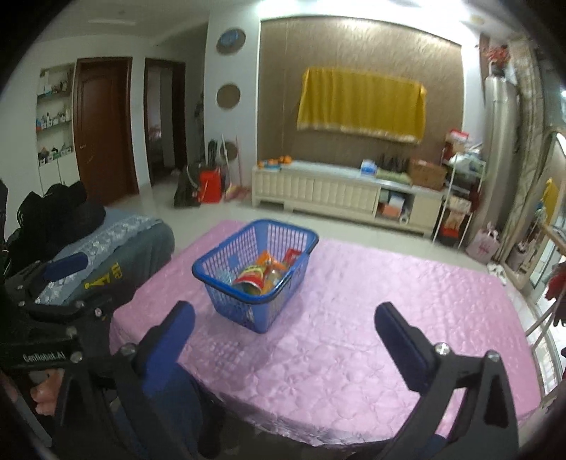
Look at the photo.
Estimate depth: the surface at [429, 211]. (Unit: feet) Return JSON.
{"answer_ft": 5.1}
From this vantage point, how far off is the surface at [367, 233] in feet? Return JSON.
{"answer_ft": 5.6}
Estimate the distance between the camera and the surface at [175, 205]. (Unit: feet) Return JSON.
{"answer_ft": 6.8}
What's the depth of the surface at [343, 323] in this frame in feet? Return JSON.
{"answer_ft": 1.4}
